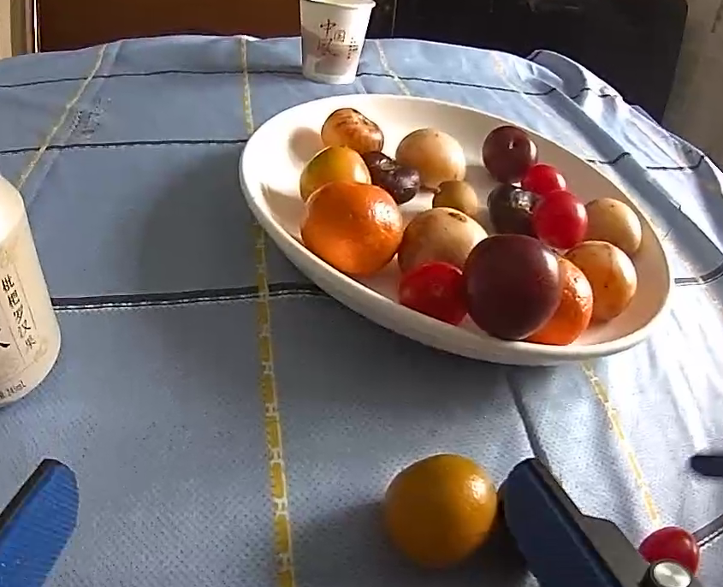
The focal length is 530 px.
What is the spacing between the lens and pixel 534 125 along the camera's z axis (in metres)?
0.488

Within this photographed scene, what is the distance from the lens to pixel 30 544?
0.080m

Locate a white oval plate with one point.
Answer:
(273, 201)

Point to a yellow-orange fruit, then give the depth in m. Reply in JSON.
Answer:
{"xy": [440, 509], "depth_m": 0.147}

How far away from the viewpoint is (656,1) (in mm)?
1223

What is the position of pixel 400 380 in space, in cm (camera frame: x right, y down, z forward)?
(1.7, 3.6, 22.0)

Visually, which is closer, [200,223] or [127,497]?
[127,497]

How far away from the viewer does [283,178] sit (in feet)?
0.971

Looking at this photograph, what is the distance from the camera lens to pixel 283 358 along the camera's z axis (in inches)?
8.61

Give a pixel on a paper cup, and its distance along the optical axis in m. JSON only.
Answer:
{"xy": [334, 36], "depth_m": 0.446}

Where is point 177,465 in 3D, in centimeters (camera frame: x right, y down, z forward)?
(-6.5, 6.2, 17.3)

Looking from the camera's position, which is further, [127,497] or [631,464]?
[631,464]

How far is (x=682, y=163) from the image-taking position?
494mm

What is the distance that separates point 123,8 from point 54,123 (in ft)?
2.987

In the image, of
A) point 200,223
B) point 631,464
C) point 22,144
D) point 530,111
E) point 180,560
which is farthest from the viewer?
point 530,111

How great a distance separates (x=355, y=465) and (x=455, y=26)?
126.5 cm

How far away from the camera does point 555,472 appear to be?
0.642ft

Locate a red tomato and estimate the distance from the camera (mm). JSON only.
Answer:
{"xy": [668, 548], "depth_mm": 156}

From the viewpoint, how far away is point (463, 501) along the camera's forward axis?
147 mm

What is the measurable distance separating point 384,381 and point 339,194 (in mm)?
82

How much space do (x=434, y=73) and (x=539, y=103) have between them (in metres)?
0.124
